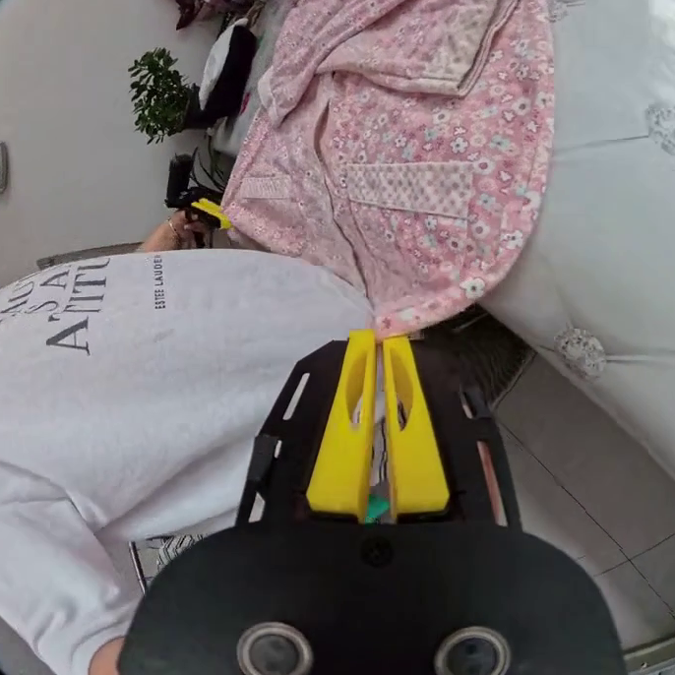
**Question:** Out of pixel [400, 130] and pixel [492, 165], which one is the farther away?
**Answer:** pixel [400, 130]

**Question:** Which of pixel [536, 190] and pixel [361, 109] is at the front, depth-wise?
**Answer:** pixel [536, 190]

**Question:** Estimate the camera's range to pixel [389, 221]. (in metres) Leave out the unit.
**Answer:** 0.215

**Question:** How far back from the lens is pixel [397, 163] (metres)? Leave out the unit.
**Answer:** 0.187

